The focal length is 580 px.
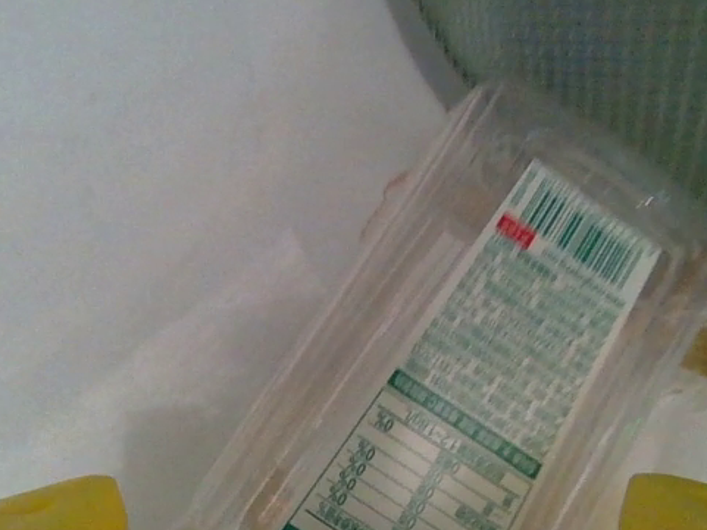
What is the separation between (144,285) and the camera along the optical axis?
139 mm

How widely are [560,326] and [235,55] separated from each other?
0.106 m

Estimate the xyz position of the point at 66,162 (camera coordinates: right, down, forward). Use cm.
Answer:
(-6.9, -2.5, 14.1)

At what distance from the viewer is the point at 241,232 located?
14.3cm

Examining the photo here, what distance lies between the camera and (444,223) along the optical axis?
9.9cm

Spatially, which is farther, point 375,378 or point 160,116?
point 160,116

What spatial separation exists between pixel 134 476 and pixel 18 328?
4.4 centimetres

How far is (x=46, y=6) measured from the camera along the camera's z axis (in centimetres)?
14.5

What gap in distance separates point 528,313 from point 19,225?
0.387 feet

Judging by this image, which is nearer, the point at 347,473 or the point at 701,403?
the point at 347,473

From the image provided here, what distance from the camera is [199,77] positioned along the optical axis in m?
0.147

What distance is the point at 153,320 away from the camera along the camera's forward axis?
0.453ft

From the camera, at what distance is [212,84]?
147mm

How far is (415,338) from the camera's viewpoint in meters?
0.088

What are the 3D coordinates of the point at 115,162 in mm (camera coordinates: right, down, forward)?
(-58, -25, 142)

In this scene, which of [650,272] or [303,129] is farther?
[303,129]

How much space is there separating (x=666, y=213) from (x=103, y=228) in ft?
0.395

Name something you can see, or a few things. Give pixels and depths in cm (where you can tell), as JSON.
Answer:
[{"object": "table", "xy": [113, 159], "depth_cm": 14.2}, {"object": "bin", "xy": [628, 71], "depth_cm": 9.4}, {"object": "clear bottle", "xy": [481, 364]}]
